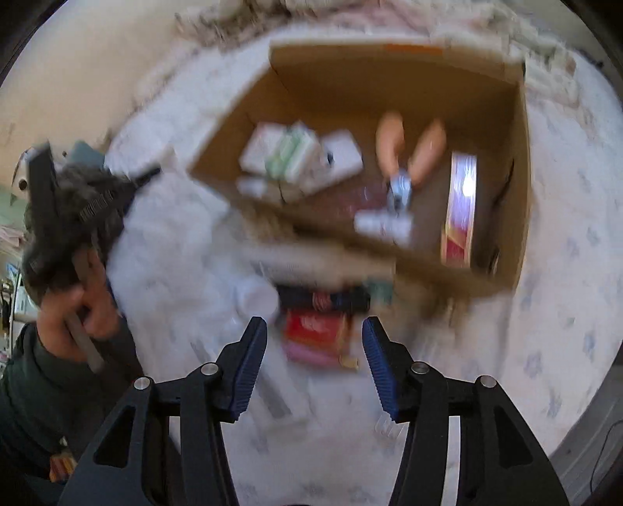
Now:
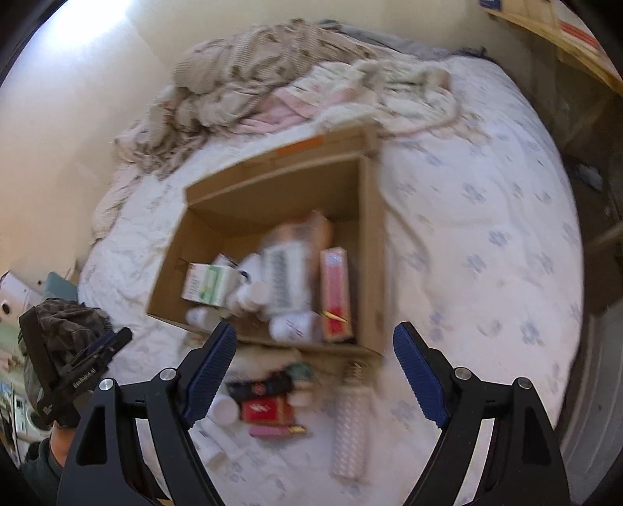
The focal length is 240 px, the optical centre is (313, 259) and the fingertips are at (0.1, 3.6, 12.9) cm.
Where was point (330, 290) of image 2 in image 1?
[454, 204]
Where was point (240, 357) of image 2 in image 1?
[313, 253]
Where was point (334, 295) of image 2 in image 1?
[458, 211]
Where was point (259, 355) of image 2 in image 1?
[341, 256]
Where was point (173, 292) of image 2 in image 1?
[229, 154]
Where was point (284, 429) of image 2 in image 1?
[333, 358]
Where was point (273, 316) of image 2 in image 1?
[362, 212]
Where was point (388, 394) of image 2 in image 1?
[463, 350]
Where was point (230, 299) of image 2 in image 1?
[306, 177]
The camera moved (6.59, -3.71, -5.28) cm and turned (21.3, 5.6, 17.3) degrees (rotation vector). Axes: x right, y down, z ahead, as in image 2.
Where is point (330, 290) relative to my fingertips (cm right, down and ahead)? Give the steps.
Match in image 1: (454, 204)
Lens distortion: too large to triangulate
Estimated depth ≈ 22.3 cm
Right of the camera = (x - centre x) * depth / focal length = (330 - 313) * 22.3 / 240 = 1.6 cm
Down from the camera = (y - centre y) * depth / focal length = (290 - 259) * 22.3 / 240 = 2.9 cm
From the fingertips = (right, down, depth) - fingertips = (1.6, 2.9, 22.3) - (0.1, 3.6, 12.9) = (1.5, -0.7, 9.4) cm
If I closed now, would that point be between the fingertips? no
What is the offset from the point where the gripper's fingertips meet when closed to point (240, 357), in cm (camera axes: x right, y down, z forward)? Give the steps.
Match in image 1: (313, 253)
Lens distortion: too large to triangulate
Estimated depth ≈ 22.5 cm
Right of the camera ≈ -7.4 cm
Down from the camera ≈ 10.2 cm
From the fingertips = (right, down, depth) - fingertips = (-7.4, 10.2, 22.5) - (0.1, 3.6, 12.9) = (-7.5, 6.6, 9.6) cm
If I closed now, would that point be between the fingertips? no
